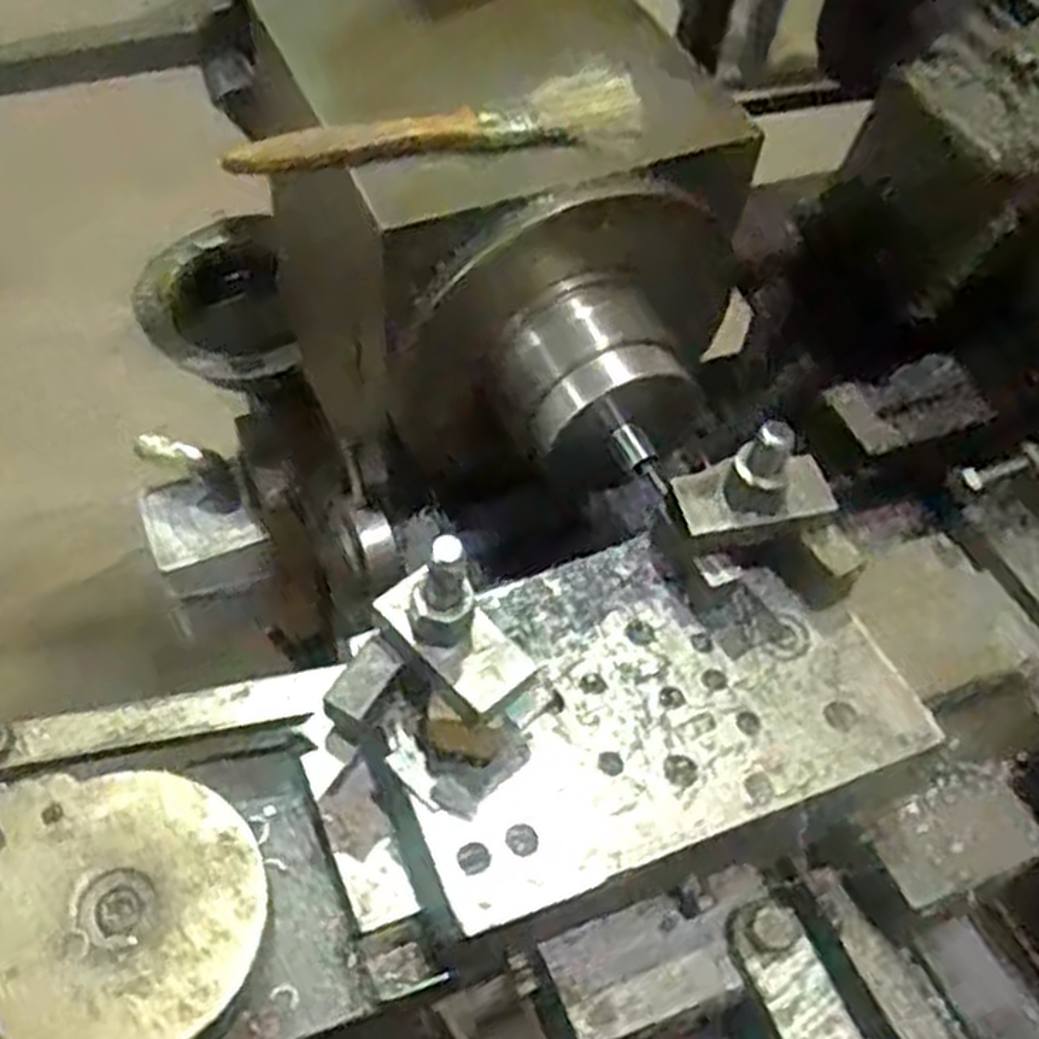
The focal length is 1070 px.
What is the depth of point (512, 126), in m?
0.40
